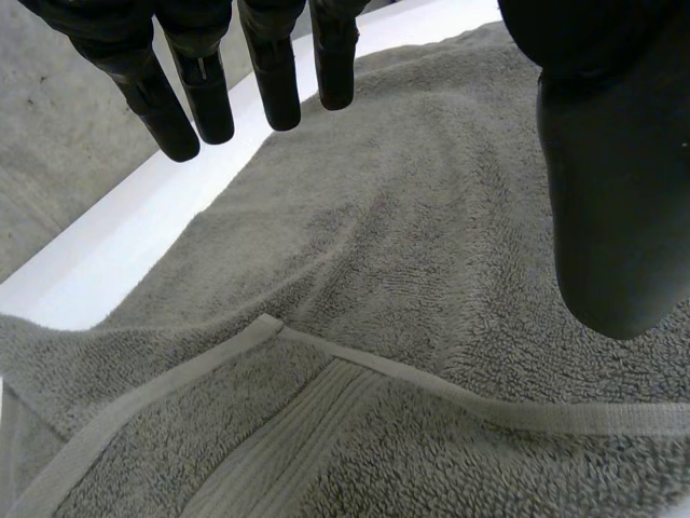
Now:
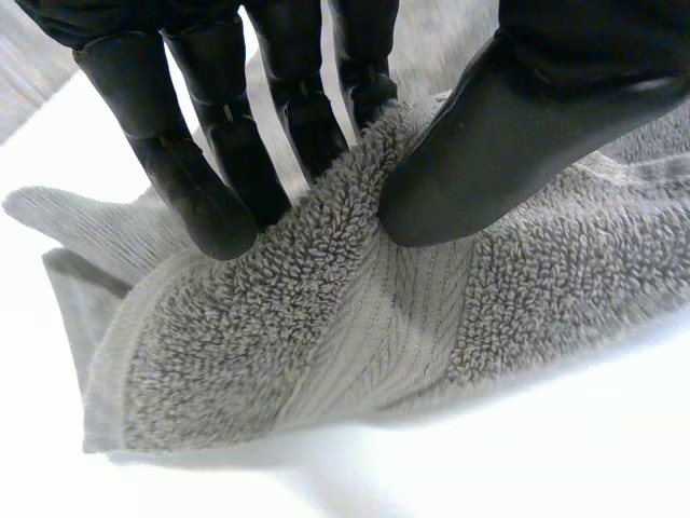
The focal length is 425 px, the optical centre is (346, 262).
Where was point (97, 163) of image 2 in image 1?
[87, 287]
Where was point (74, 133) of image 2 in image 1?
[76, 259]
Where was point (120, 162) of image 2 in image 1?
[106, 287]
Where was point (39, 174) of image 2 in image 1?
[37, 297]
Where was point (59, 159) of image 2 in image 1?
[58, 283]
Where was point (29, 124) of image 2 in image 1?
[43, 251]
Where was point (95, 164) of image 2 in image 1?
[85, 289]
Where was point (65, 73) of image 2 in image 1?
[82, 206]
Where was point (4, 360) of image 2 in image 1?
out of view
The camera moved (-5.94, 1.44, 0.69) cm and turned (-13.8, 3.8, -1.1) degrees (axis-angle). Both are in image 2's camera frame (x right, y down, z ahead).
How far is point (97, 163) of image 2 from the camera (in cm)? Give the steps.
Match in image 1: (87, 287)
Lens distortion: small
With the camera's turn undone = (87, 287) rotated by (13.8, -3.8, 1.1) degrees = (42, 177)
Parallax in x = 42 - 97 = -55 px
Pixels from centre = 42 - 346 = -304 px
Depth = (focal length * move right - pixels from centre * move ahead) / parallax = (425 * (-5.94) - (-304) * 0.69) / (-55) = (-2524.5 - (-209.76)) / (-55) = -2314.74 / (-55) = 42.1 cm
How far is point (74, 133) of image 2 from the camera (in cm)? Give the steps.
Match in image 1: (76, 259)
Lens distortion: small
With the camera's turn undone = (76, 259) rotated by (13.8, -3.8, 1.1) degrees = (25, 146)
Parallax in x = 25 - 74 = -49 px
Pixels from centre = 25 - 346 = -321 px
Depth = (focal length * move right - pixels from centre * move ahead) / parallax = (425 * (-5.94) - (-321) * 0.69) / (-49) = (-2524.5 - (-221.49)) / (-49) = -2303.01 / (-49) = 47.0 cm
